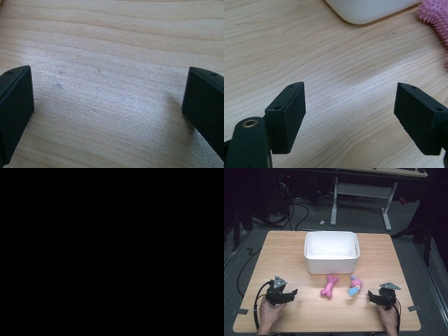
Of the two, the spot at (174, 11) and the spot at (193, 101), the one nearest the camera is the spot at (193, 101).
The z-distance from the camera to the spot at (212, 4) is 138 mm.
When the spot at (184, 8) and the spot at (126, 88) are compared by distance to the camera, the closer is the spot at (126, 88).
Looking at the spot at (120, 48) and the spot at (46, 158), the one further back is the spot at (120, 48).
